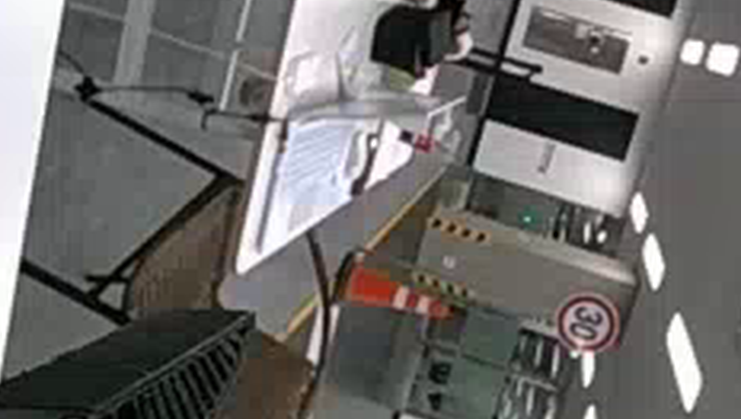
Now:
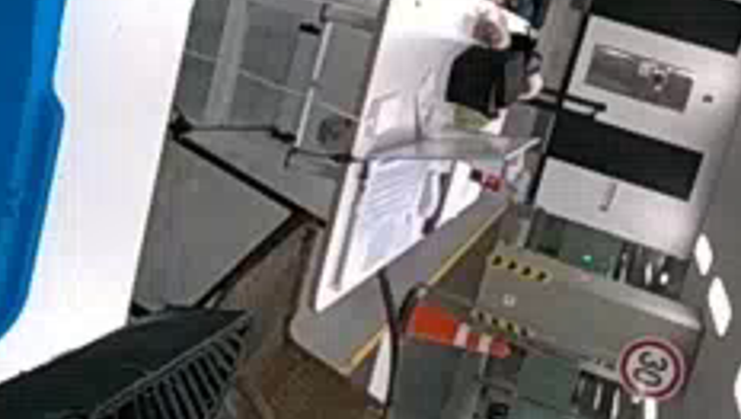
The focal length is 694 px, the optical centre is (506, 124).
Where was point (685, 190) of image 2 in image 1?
[621, 151]
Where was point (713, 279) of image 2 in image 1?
[648, 236]
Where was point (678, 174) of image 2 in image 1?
[614, 135]
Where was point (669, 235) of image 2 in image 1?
[606, 194]
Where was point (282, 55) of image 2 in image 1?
[200, 15]
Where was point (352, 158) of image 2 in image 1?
[271, 118]
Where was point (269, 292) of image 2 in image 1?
[193, 256]
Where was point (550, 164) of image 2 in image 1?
[489, 127]
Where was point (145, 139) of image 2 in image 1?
[25, 94]
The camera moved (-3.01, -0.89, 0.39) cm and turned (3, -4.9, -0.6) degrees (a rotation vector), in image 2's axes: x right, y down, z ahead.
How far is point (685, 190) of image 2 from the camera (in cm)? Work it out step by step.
Match in image 1: (621, 151)
Lens distortion: small
With the camera's turn undone = (621, 151) rotated by (-3, 4.9, 0.6) degrees = (683, 190)
Shift in x = 683 - 685 = -2 px, too small to triangulate
Depth: about 904.9 cm
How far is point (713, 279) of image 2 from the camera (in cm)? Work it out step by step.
Match in image 1: (648, 236)
Lens distortion: small
With the camera's turn undone = (648, 236) rotated by (-3, 4.9, 0.6) degrees = (711, 278)
Shift in x = 711 - 713 = -2 px, too small to triangulate
Depth: about 783.2 cm
